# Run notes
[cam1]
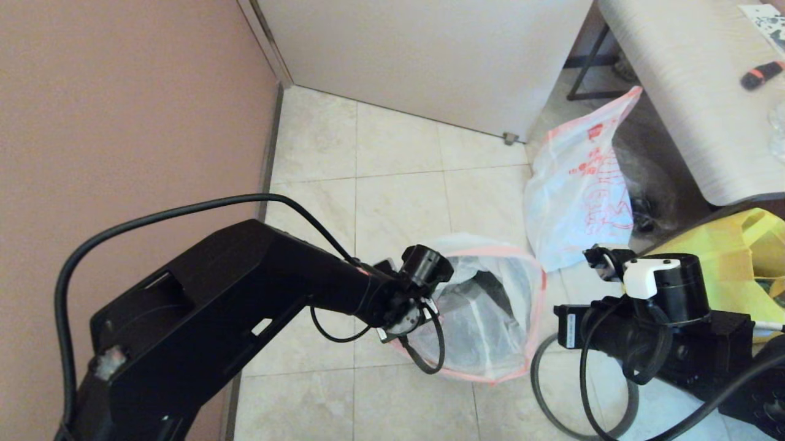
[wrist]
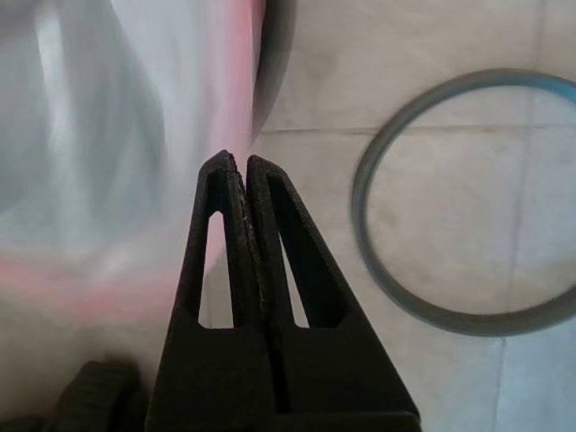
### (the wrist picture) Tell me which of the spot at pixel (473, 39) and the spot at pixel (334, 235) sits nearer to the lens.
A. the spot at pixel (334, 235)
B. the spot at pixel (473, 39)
B

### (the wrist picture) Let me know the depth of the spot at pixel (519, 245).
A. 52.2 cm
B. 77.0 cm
A

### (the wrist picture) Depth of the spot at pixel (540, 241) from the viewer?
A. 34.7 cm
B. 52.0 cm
B

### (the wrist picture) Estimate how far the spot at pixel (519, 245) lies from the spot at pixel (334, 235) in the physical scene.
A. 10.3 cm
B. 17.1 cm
B

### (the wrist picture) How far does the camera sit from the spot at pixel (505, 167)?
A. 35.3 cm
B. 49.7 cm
B

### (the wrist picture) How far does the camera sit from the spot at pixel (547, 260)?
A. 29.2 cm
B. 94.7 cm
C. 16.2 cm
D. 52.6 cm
D

